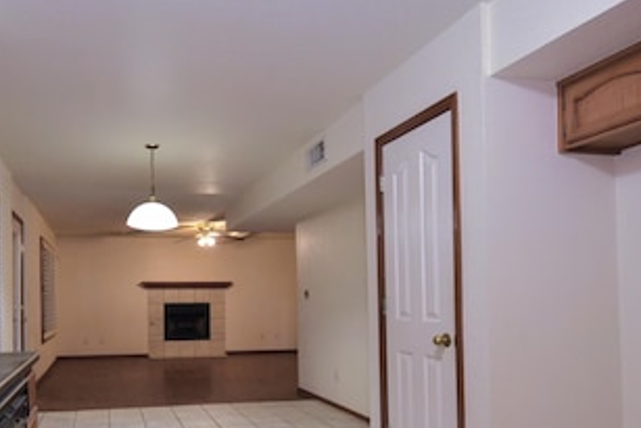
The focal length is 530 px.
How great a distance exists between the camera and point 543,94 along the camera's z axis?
2.83 meters

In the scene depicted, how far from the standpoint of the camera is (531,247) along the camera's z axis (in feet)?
8.83

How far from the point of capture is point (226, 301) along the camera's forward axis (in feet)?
33.6

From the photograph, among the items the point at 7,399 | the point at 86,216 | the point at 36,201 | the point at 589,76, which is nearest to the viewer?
the point at 7,399

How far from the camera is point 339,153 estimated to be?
4.10 m

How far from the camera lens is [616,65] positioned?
8.56ft

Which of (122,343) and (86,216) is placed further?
(122,343)

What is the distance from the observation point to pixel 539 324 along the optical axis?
2651 mm

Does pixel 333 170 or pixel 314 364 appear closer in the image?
pixel 333 170

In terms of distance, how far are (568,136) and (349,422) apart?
3134mm

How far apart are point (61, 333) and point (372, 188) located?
7805mm

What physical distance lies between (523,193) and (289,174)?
2.61 metres

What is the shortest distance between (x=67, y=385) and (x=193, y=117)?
15.0 feet

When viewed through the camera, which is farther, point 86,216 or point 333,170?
point 86,216

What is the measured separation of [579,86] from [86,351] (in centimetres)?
893

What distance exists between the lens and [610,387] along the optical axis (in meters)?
2.77

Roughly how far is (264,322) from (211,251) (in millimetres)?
1788

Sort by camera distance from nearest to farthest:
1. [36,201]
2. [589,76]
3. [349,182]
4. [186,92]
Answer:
[589,76], [186,92], [349,182], [36,201]

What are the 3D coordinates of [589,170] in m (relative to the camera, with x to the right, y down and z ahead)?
(1.18, -0.16, 2.89)

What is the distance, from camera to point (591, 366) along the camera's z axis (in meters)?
2.75

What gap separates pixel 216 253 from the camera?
33.8 ft

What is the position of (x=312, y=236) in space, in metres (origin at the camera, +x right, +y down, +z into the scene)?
(-0.17, 0.30, 6.33)

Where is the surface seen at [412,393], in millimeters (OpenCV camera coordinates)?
(472, 1005, 3018)
